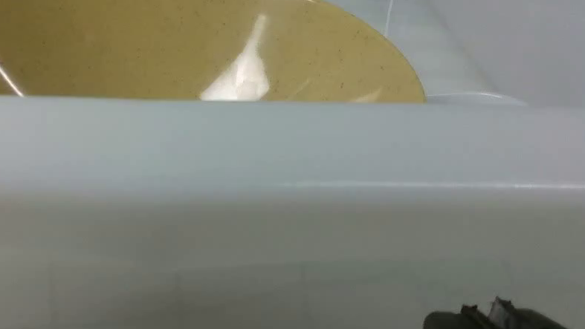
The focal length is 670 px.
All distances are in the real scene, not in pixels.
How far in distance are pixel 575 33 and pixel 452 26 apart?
0.469ft

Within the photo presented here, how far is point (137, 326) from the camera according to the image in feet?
0.524

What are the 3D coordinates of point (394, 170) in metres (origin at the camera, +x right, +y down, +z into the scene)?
(0.019, 0.001, 0.131)

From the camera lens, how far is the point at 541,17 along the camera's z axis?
1.399 feet

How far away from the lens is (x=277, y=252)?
13.9 cm

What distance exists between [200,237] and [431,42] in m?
0.425

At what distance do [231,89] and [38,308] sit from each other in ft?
0.661

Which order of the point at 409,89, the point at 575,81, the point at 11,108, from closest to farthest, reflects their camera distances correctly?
the point at 11,108, the point at 409,89, the point at 575,81

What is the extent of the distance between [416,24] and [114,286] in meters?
0.445

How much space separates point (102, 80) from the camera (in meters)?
0.323

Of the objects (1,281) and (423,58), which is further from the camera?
(423,58)

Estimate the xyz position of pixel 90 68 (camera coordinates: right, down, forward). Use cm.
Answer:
(-9.8, -4.7, 32.1)

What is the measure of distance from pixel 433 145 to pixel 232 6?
0.223m

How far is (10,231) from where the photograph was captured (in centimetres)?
12.5

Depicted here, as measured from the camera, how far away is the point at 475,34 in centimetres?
49.7

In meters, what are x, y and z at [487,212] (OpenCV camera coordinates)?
(0.038, 0.010, 0.135)

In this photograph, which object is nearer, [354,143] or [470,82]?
[354,143]

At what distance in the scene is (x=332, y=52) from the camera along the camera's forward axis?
315mm

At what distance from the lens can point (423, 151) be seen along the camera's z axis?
136 millimetres

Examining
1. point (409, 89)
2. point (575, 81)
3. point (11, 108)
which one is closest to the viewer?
point (11, 108)

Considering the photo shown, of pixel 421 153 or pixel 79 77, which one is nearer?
pixel 421 153

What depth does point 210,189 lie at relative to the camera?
0.395ft
